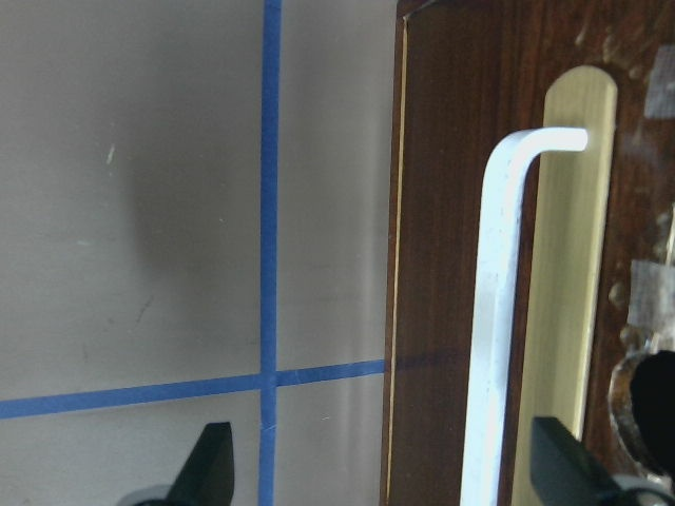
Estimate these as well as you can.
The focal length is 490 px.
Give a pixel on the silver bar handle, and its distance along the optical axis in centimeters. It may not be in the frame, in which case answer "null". x=494, y=316, 16 cm
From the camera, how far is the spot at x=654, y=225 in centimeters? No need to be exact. It's 14 cm away.
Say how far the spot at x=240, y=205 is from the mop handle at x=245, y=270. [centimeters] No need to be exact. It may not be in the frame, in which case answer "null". null
